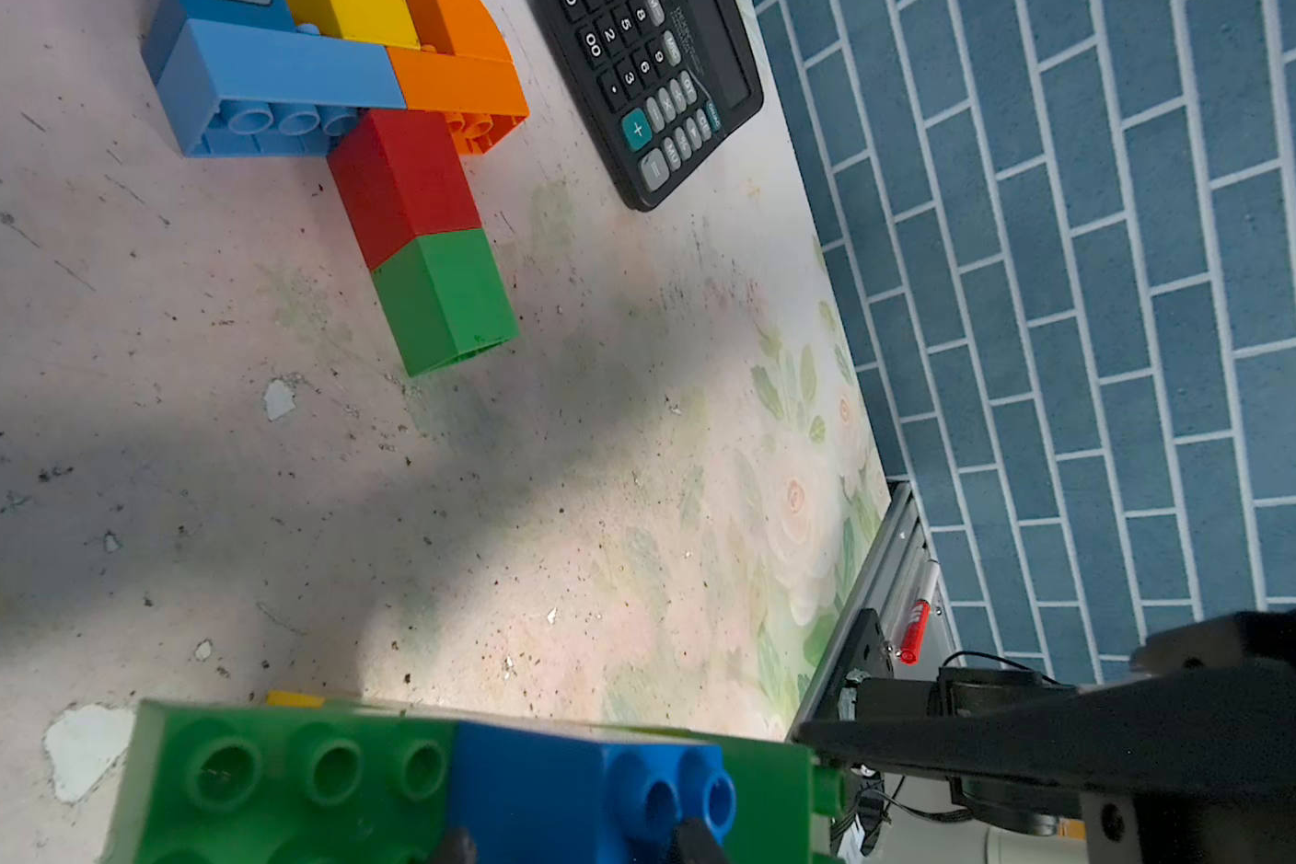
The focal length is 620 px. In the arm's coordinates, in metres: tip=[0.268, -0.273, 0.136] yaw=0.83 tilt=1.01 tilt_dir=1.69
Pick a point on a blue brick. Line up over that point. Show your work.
Blue brick: at (538, 785)
Going straight down, the gripper lands at: (571, 828)
Offset right in the picture ≈ -0.004 m
Offset up in the picture ≈ 0.006 m
Picture right, in the arm's axes = (cos(yaw), sin(yaw)) = (cos(0.83), sin(0.83)) = (0.675, 0.738)
Picture up, in the arm's axes = (-sin(yaw), cos(yaw)) = (-0.738, 0.675)
Move = offset right * picture right + offset up * picture up = -0.004 * (0.675, 0.738) + 0.006 * (-0.738, 0.675) = (-0.007, 0.001) m
New position = tip + move = (0.268, -0.273) + (-0.007, 0.001) = (0.261, -0.272) m
Length of the move = sqrt((-0.007)^2 + 0.001^2) = 0.007 m
Lined up to begin with (within 0.02 m)? 0.007 < 0.02, so yes
